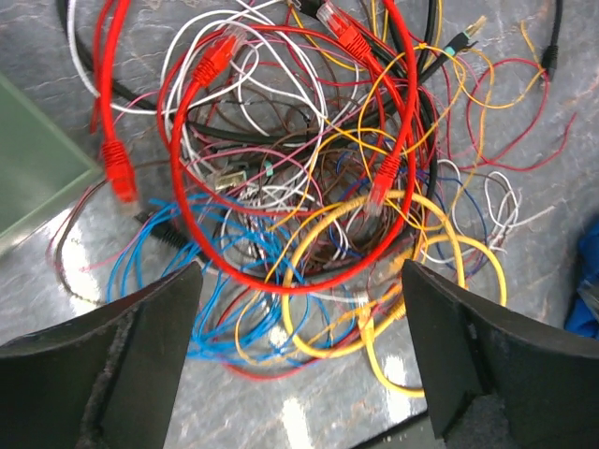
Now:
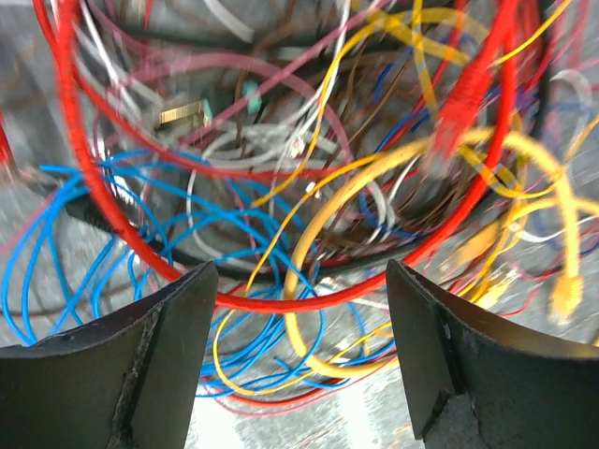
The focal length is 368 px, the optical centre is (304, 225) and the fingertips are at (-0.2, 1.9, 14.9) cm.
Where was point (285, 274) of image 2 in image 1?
[283, 277]
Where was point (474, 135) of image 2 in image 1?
[394, 193]
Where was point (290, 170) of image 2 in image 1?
[288, 211]
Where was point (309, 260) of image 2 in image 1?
[298, 268]
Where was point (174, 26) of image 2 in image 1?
[223, 126]
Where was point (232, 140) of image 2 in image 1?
[255, 193]
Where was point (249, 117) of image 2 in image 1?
[266, 180]
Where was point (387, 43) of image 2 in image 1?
[343, 140]
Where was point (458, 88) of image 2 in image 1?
[382, 166]
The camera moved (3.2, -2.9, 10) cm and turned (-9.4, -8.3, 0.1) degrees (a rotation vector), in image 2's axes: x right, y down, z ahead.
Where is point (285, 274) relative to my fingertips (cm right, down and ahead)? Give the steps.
Same point in image 1: (283, 277)
Lens distortion: small
Corrected for the turn = (283, 277) rotated by (9.4, 8.3, -0.1) degrees = (337, 216)
Shift in y = 216 - 274 = -58 px
Pixels from centre = 216 - 225 = -9 px
Depth = (focal length * move down - pixels from centre * move ahead) / shift = (368 * (-2.9) - (-9) * 10) / (-58) = (-1067.2 - (-90)) / (-58) = -977.2 / (-58) = 16.8 cm
Right of the camera = (x - centre x) * depth / focal length = (285 - 304) * 16.8 / 368 = -0.9 cm
Down from the camera = (y - centre y) * depth / focal length = (274 - 225) * 16.8 / 368 = 2.2 cm
Offset = (right, down, depth) - fingertips = (-0.9, 2.2, 16.8) - (-0.2, 1.9, 14.9) = (-0.7, 0.3, 1.9) cm
Between the fingers? maybe
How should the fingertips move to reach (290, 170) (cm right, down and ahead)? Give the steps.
Same point in image 1: (288, 211)
Lens distortion: small
Corrected for the turn = (288, 211) rotated by (9.4, 8.3, -0.1) degrees = (342, 149)
Shift in x = 342 - 290 = 52 px
Pixels from centre = 342 - 304 = 38 px
Depth = (focal length * move right - pixels from centre * move ahead) / shift = (368 * 3.2 - 38 * 10) / 52 = (1177.6 - 380) / 52 = 797.6 / 52 = 15.3 cm
Right of the camera = (x - centre x) * depth / focal length = (290 - 304) * 15.3 / 368 = -0.6 cm
Down from the camera = (y - centre y) * depth / focal length = (170 - 225) * 15.3 / 368 = -2.3 cm
Offset = (right, down, depth) - fingertips = (-0.6, -2.3, 15.3) - (-0.2, 1.9, 14.9) = (-0.4, -4.2, 0.4) cm
Between the fingers? no
